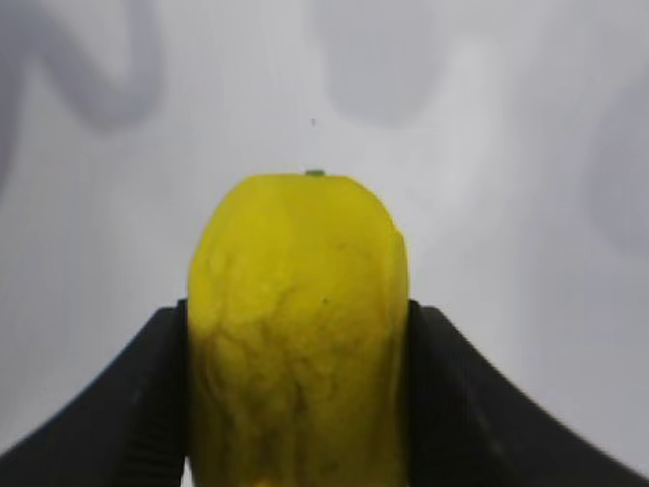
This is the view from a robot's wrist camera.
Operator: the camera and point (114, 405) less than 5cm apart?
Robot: nope
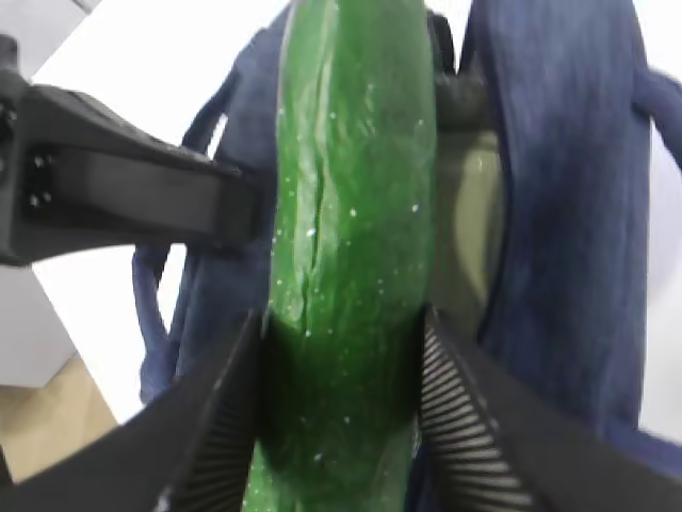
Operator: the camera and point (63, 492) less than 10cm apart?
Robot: yep
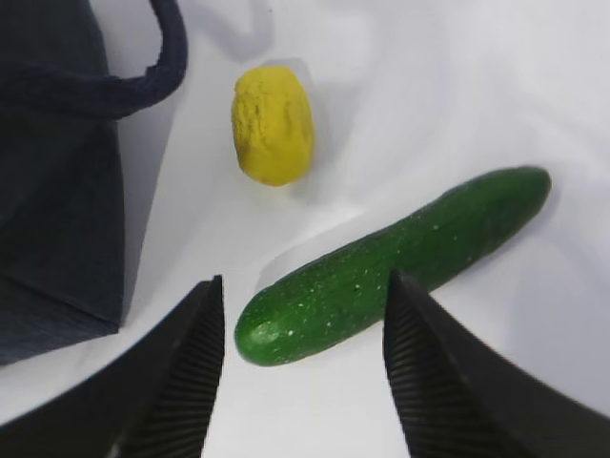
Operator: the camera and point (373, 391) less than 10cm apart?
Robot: nope
